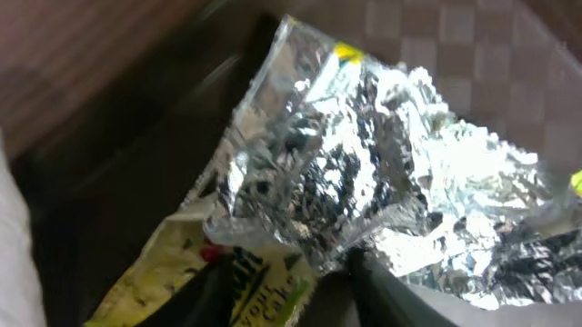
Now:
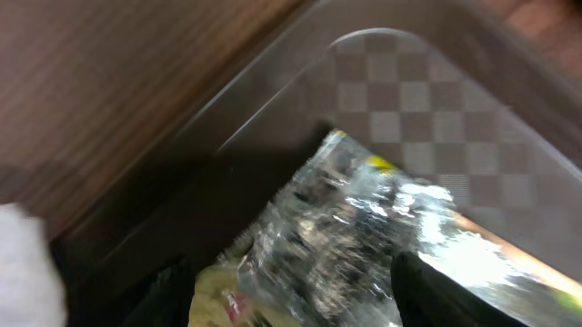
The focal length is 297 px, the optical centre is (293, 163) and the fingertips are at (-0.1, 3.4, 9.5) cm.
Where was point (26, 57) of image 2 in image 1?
out of view
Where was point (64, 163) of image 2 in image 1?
[36, 72]
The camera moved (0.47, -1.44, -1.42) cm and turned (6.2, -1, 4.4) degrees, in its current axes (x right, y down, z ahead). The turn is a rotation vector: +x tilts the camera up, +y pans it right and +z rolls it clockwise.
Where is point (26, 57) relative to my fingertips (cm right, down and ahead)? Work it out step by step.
In image 1: out of view, so can't triangulate
Depth ≈ 13.2 cm
Right of the camera ≈ -12.0 cm
Down from the camera ≈ -4.8 cm
From the fingertips = (right, down, depth) - fingertips = (-12.0, -4.8, 13.2) - (-0.1, 3.4, 9.5) = (-11.9, -8.2, 3.7) cm
Between the fingers? no
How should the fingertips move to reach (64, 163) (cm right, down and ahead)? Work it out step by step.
In image 1: (36, 72)
Lens distortion: small
Corrected for the turn = (36, 72) rotated by (-6.2, 1, -4.4) degrees = (46, 126)
Shift in y = 126 - 163 = -37 px
Pixels from centre = 126 - 163 = -37 px
Depth = (focal length × move down - pixels from centre × move ahead) / shift = (297 × (-1.44) - (-37) × (-1.42)) / (-37) = (-427.68 - 52.54) / (-37) = -480.22 / (-37) = 13.0 cm
Right of the camera ≈ -10.2 cm
Down from the camera ≈ 0.0 cm
From the fingertips = (right, down, depth) - fingertips = (-10.2, 0.0, 13.0) - (-0.1, 3.4, 9.5) = (-10.1, -3.4, 3.5) cm
Between the fingers? no
